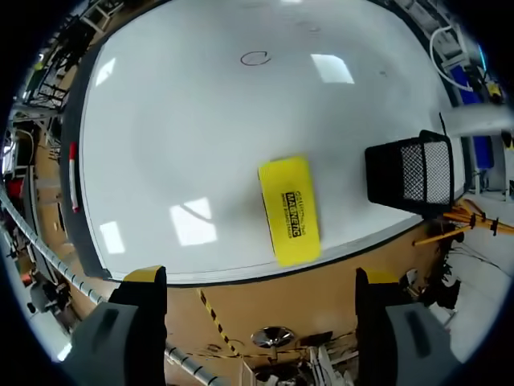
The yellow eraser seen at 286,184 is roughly 4.8 cm across.
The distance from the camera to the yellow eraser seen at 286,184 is 16.0 cm.
